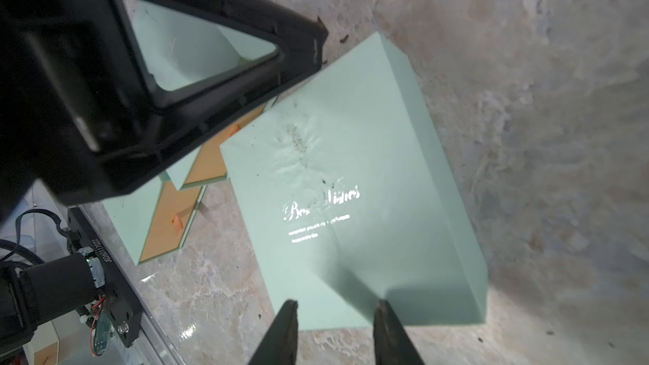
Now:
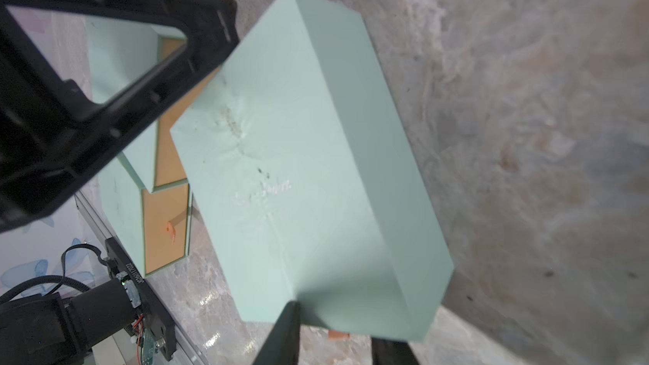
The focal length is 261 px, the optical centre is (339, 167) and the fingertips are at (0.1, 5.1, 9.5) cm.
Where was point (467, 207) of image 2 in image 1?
[494, 269]
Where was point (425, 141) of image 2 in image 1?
[469, 209]
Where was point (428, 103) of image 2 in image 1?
[479, 181]
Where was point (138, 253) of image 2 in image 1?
[137, 240]
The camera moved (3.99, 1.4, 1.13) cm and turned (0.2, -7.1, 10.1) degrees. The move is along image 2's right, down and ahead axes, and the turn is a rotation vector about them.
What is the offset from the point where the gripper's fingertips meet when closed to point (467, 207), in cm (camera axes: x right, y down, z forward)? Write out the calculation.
In image 1: (494, 269)
Lens distortion: small
Corrected for the turn = (494, 269) rotated by (-0.2, 7.1, -10.1) degrees = (559, 245)
Shift in x = 559 − 467 = 92 px
Pixels from centre = 559 − 339 = 220 px
Depth = (focal length × move right − pixels from centre × move ahead) / shift = (261 × 3.99 − 220 × 1.13) / 92 = (1041.39 − 248.6) / 92 = 792.79 / 92 = 8.6 cm
Right of the camera = (x − centre x) × depth / focal length = (467 − 339) × 8.6 / 261 = 4.2 cm
Down from the camera = (y − centre y) × depth / focal length = (207 − 167) × 8.6 / 261 = 1.3 cm
From the fingertips = (right, down, depth) − fingertips = (4.2, 1.3, 8.6) − (0.1, 5.1, 9.5) = (4.1, -3.8, -0.9) cm
Between the fingers? no
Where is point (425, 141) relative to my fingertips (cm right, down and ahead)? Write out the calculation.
In image 1: (469, 209)
Lens distortion: small
Corrected for the turn = (469, 209) rotated by (-0.2, 7.1, -10.1) degrees = (518, 185)
Shift in x = 518 − 425 = 93 px
Pixels from centre = 518 − 339 = 179 px
Depth = (focal length × move right − pixels from centre × move ahead) / shift = (261 × 3.99 − 179 × 1.13) / 93 = (1041.39 − 202.27) / 93 = 839.12 / 93 = 9.0 cm
Right of the camera = (x − centre x) × depth / focal length = (425 − 339) × 9.0 / 261 = 3.0 cm
Down from the camera = (y − centre y) × depth / focal length = (141 − 167) × 9.0 / 261 = -0.9 cm
From the fingertips = (right, down, depth) − fingertips = (3.0, -0.9, 9.0) − (0.1, 5.1, 9.5) = (2.9, -6.0, -0.5) cm
Between the fingers? no
